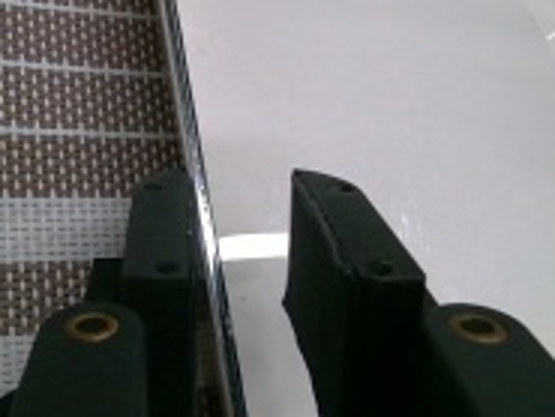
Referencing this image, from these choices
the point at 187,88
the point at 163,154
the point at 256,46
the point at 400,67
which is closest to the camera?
the point at 187,88

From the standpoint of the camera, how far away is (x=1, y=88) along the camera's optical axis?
109mm

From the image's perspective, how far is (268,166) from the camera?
13.5cm

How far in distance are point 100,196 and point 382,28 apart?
0.291ft

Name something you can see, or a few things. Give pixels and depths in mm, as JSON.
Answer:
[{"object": "white tray", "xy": [454, 100], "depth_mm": 171}]

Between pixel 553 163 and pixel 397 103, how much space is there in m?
0.052

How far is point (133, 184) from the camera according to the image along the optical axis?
0.117 meters

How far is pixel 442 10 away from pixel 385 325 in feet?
0.425

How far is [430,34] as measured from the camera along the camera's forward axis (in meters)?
0.174

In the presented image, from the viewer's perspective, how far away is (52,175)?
10.9 cm

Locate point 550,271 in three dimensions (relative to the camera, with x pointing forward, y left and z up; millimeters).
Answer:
(171, -66, -15)

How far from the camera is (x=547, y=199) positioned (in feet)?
0.586

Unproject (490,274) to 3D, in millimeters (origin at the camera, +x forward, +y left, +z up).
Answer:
(159, -48, -15)

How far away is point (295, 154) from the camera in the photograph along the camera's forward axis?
0.140m

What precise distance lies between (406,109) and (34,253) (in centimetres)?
9.6

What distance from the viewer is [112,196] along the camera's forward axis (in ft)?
0.374

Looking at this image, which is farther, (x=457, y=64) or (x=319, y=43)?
(x=457, y=64)

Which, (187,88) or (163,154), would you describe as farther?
(163,154)
